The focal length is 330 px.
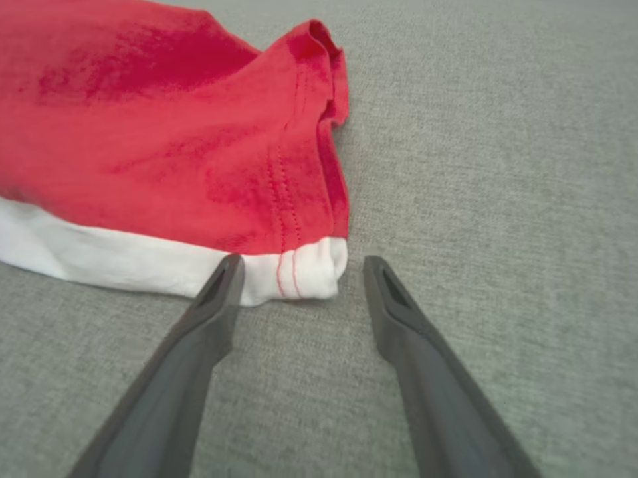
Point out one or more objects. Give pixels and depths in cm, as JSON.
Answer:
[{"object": "garment", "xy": [302, 275], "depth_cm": 9.7}]

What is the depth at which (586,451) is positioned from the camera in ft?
0.25

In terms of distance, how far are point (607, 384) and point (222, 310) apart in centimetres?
9.7

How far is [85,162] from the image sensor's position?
115 mm

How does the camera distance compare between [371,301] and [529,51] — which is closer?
[371,301]

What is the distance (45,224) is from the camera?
4.25 inches

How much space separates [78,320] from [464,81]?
0.618ft

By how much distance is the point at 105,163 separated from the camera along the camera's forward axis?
117mm

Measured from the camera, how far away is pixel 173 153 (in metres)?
0.12

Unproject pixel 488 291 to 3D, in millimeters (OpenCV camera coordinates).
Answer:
(49, 15, 99)

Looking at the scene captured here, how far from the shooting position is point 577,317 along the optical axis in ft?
0.31

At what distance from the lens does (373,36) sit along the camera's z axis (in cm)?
19.7

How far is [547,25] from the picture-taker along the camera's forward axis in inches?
7.88

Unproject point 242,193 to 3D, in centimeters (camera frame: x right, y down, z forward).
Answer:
(-2.7, -1.6, 11.3)

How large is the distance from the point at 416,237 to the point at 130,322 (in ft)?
0.31

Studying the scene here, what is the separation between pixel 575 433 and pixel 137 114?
7.26 inches

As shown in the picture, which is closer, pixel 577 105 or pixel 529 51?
pixel 577 105

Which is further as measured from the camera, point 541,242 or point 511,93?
point 511,93
